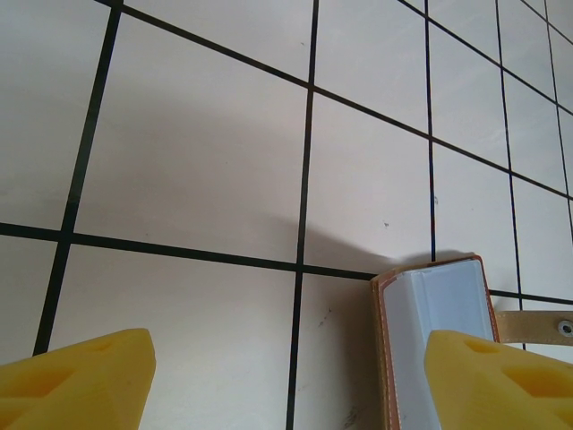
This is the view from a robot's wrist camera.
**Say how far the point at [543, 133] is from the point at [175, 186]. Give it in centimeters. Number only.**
35.3

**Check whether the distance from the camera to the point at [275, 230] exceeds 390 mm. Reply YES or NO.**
NO

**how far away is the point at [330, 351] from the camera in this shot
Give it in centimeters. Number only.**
17.3

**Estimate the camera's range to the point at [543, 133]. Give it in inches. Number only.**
13.2

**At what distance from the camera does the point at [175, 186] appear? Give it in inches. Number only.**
5.8

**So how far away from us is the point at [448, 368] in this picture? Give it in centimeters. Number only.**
8.1

